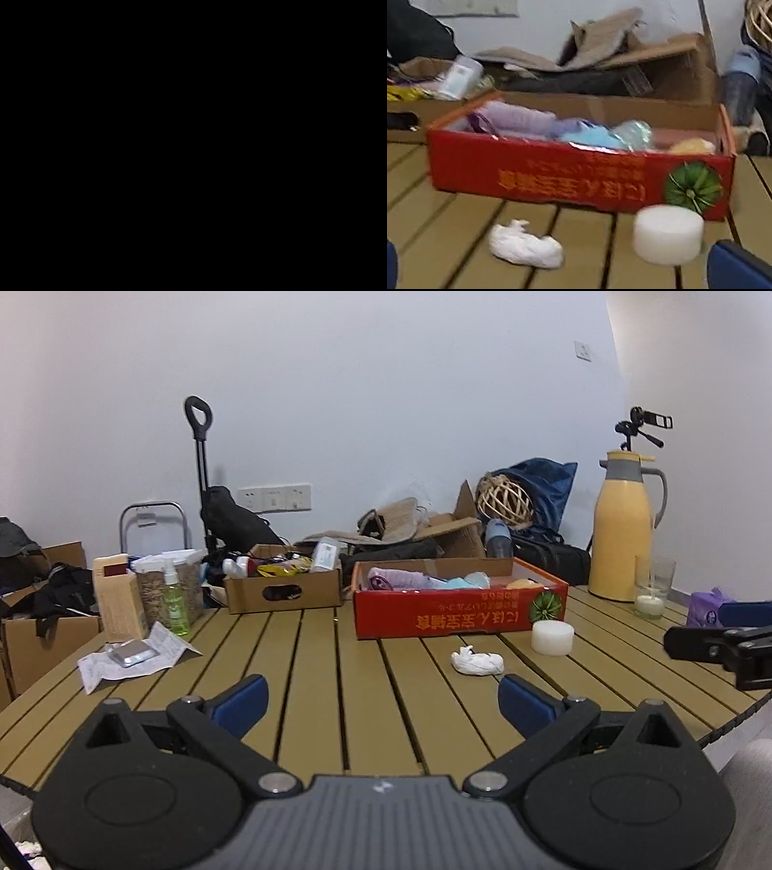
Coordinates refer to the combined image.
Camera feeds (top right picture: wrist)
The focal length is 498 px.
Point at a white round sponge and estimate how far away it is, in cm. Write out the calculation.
Pixel: (668, 233)
Endpoints: (633, 233), (703, 237)
Size in the image = √((703 − 633)² + (237 − 233)²) = 70 px
True size ≈ 5.9 cm
Distance = focal length × true size / size in the image = 498 × 5.9 / 70 = 42.0 cm
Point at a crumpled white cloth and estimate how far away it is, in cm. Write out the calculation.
Pixel: (524, 245)
Endpoints: (487, 237), (563, 249)
Size in the image = √((563 − 487)² + (249 − 237)²) = 77 px
True size ≈ 6.5 cm
Distance = focal length × true size / size in the image = 498 × 6.5 / 77 = 42.0 cm
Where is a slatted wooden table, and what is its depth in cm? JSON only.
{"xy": [419, 213], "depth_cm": 48.6}
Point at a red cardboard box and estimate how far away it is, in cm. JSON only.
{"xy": [580, 173], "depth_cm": 48.9}
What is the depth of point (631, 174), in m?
0.475
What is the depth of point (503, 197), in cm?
52.2
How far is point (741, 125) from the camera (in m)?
0.764
